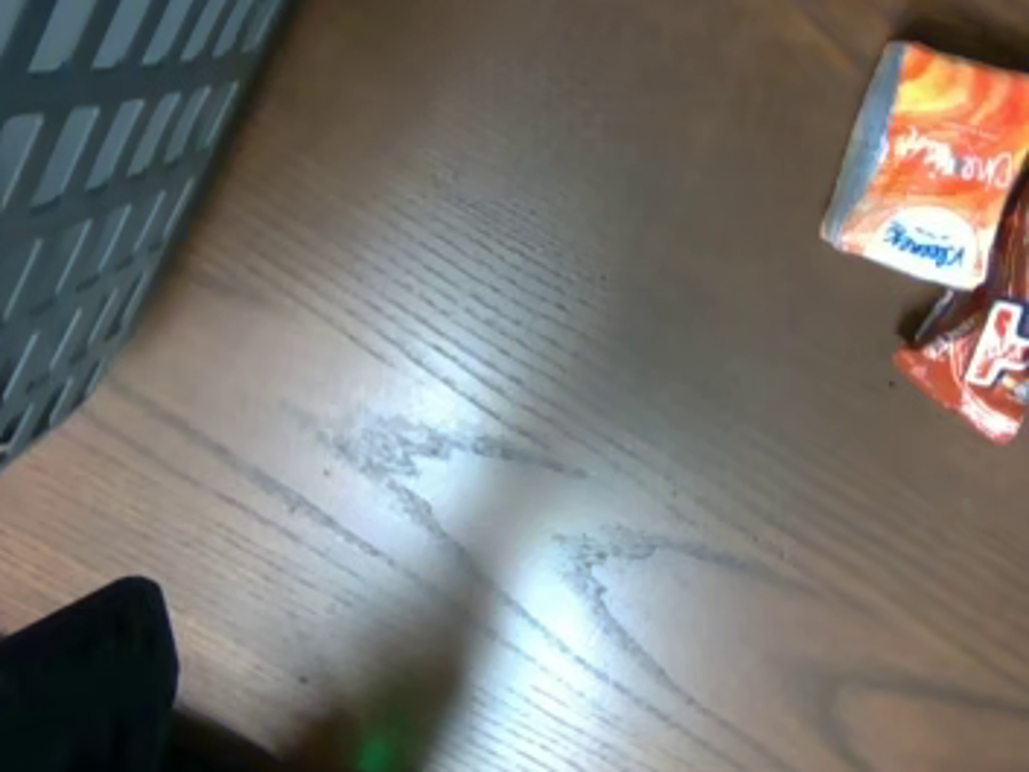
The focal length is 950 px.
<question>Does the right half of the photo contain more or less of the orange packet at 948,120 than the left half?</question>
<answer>More</answer>
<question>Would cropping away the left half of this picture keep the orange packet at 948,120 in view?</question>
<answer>Yes</answer>
